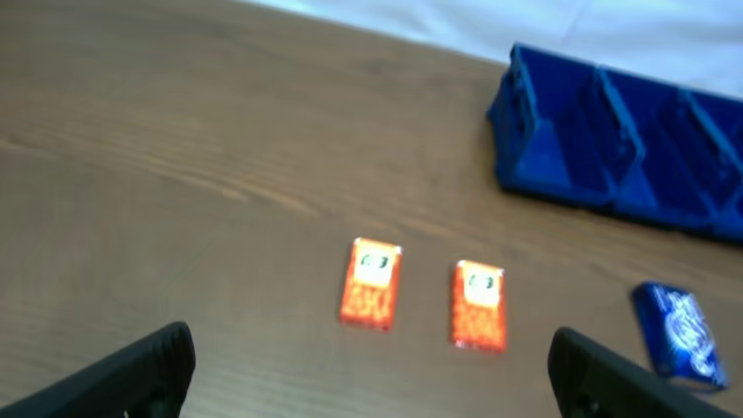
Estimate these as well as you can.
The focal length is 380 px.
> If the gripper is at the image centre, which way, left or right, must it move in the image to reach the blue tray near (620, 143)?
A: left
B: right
B: right
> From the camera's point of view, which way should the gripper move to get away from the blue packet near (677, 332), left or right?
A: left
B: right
A: left
